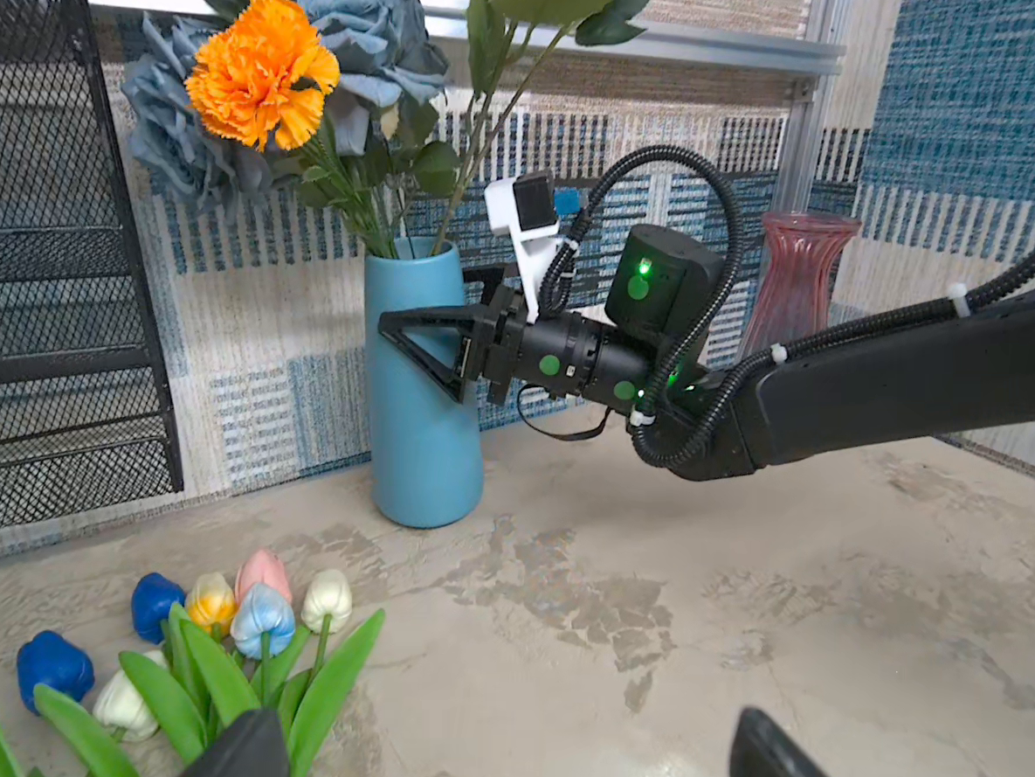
<question>Would a finger opening of 2.9 centimeters be too small for the orange marigold? True or false?</question>
<answer>True</answer>
<question>Depth from the camera, the blue vase as reference: is the orange marigold farther or closer?</question>
<answer>closer</answer>
<question>Up or down: where is the blue vase in the image relative to the orange marigold?</question>
<answer>down</answer>
<question>Which way must the blue vase move to reach the orange marigold, left or right?</question>
<answer>left</answer>
